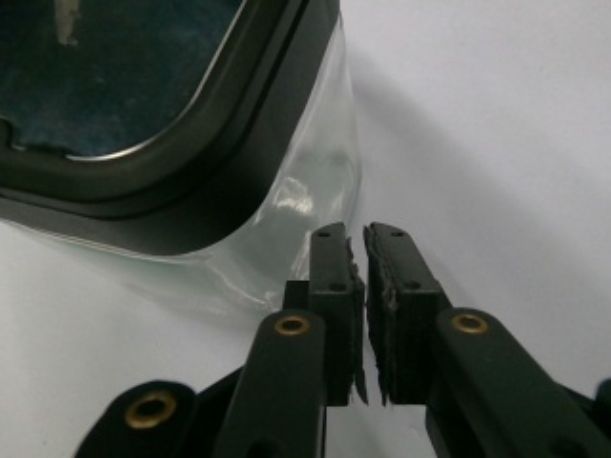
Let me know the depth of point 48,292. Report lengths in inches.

6 in.

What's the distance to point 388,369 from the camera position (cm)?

8 cm.

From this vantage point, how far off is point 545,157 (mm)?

137 mm.

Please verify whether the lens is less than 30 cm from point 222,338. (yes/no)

Yes.

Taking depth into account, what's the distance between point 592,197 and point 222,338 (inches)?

5 in.

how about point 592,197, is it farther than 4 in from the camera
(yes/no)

Yes.

